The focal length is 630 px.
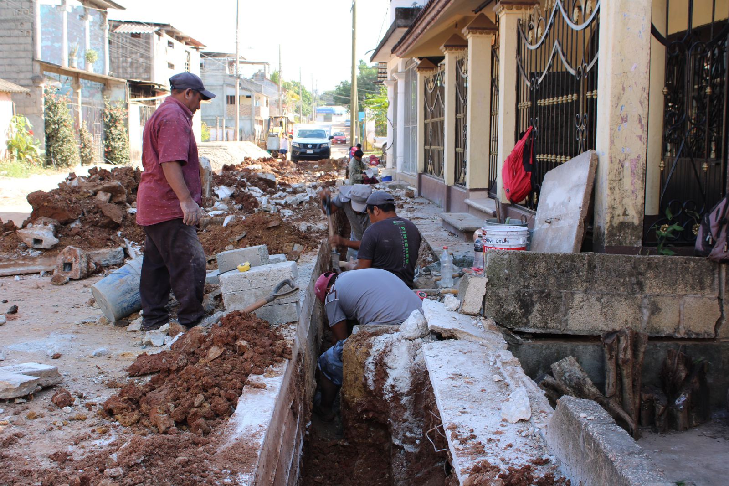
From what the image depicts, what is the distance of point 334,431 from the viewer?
471cm

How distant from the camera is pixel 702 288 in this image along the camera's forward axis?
4078 millimetres

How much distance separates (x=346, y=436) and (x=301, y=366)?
0.66 metres

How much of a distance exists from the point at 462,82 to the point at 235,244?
5.04m

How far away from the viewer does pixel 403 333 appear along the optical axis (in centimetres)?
407

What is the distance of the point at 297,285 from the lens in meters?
4.25

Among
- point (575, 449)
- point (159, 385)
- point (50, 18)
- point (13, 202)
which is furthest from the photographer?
point (50, 18)

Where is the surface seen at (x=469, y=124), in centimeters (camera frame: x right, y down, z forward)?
(149, -169, 890)

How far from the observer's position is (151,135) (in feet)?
13.7

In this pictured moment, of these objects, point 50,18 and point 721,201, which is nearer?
point 721,201

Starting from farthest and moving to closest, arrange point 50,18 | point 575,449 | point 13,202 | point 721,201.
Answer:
point 50,18, point 13,202, point 721,201, point 575,449

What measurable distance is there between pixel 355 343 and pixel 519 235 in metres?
1.68

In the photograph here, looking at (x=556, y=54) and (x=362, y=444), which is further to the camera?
(x=556, y=54)

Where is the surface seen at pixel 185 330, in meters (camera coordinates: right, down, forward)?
(-1.25, 0.61, 4.36)

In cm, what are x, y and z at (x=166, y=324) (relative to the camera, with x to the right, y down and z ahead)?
(-141, 58, 447)

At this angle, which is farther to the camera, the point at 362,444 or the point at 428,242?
the point at 428,242

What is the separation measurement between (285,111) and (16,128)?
5908 centimetres

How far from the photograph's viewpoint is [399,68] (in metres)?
18.4

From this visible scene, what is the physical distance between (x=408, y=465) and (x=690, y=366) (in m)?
1.96

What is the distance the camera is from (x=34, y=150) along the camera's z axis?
18828 millimetres

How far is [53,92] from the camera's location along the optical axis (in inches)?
818

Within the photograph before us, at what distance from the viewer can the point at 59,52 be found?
25000 millimetres

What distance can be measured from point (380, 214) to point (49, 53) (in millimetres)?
24095
